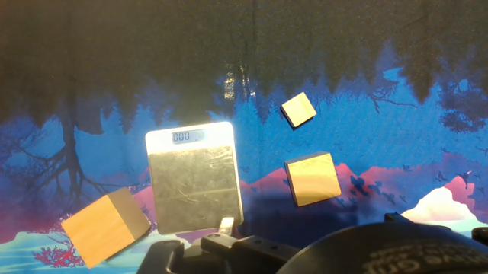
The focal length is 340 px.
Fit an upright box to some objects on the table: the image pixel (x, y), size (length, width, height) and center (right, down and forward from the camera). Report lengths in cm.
- wooden block: [113, 221], [6.5, 5.8, 5.8], [-15.3, 10.0, 40.1] cm
- silver digital scale: [194, 170], [12.4, 10.4, 1.5], [-5.9, 4.9, 42.0] cm

